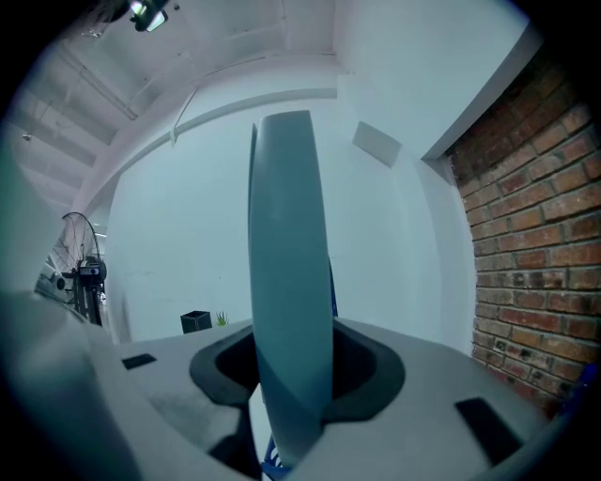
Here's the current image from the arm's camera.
the point at column 283, row 163 → the folder near column 290, row 282 length: 0.07 meters
depth at the folder near column 290, row 282: 0.07 meters
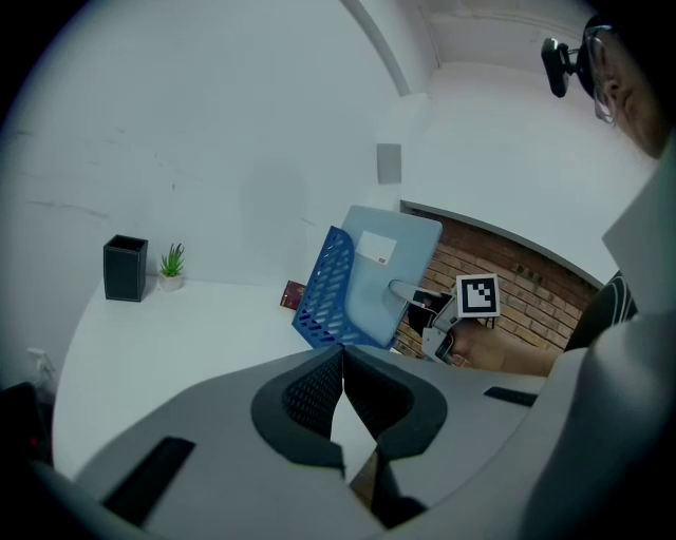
the point at column 329, row 240 → the folder near column 382, row 276 length: 0.16 meters
depth at the holder near column 326, row 290: 0.38 meters
